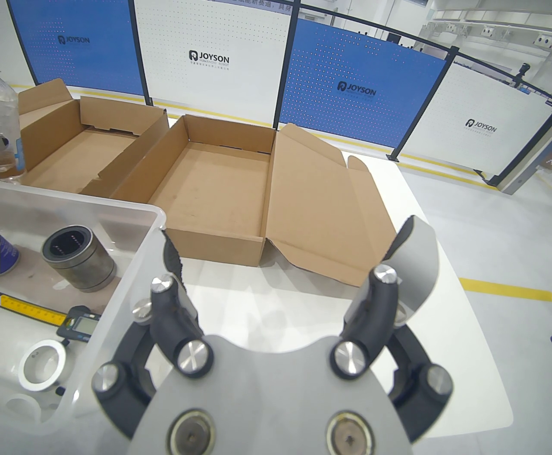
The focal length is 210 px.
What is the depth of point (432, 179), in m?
2.188
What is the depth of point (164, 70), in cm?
207.4
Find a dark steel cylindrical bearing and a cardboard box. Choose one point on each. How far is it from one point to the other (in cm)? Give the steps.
Dark steel cylindrical bearing: pixel (73, 251), depth ≈ 20.3 cm
Cardboard box: pixel (233, 187), depth ≈ 41.6 cm
Offset in the image plane ≈ 16.0 cm
Depth offset = 41.6 − 20.3 = 21.3 cm
Total distance = √(offset in the image plane² + depth offset²) = √(16.0² + 21.3²) = 26.6 cm
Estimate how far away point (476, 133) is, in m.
2.103
